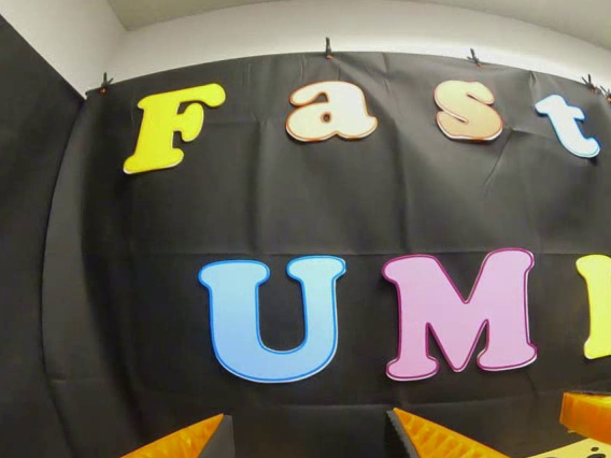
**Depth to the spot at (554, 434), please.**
20.4 inches

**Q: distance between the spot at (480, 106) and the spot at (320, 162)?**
18.7 inches

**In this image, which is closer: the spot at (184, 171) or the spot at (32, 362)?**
the spot at (32, 362)

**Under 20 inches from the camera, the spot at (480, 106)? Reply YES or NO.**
NO

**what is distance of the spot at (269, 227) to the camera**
31.8 inches

